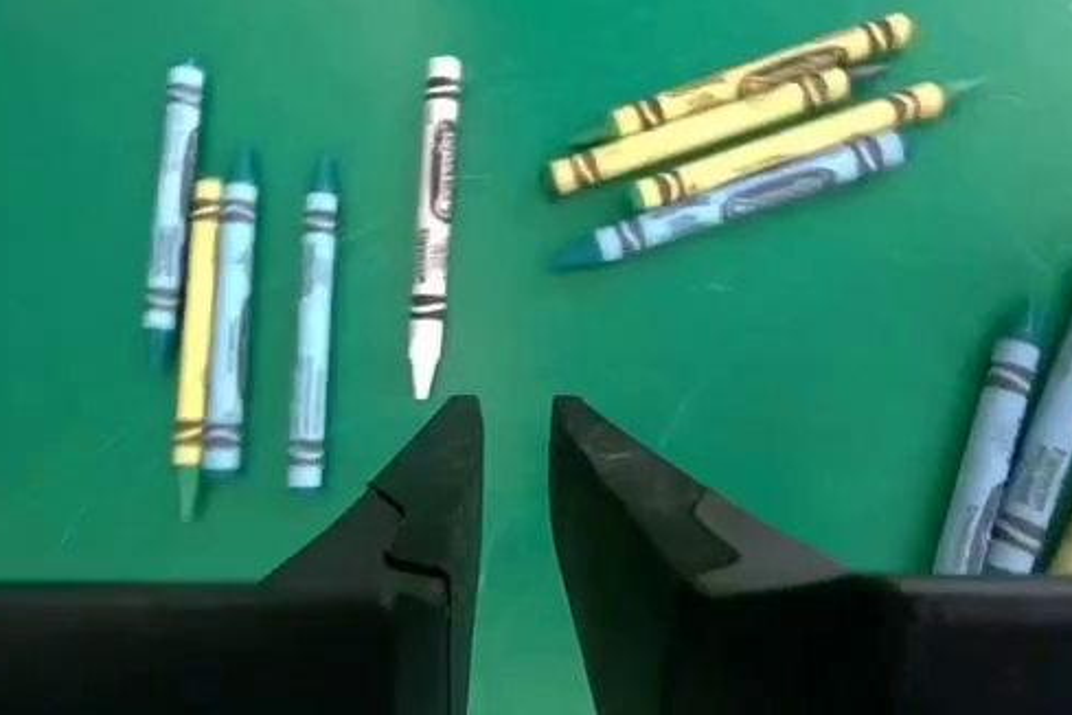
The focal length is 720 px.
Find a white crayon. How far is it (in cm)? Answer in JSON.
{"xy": [435, 222], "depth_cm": 18.6}
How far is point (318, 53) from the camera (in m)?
0.21
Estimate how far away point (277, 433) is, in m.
0.19
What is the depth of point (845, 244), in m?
0.18
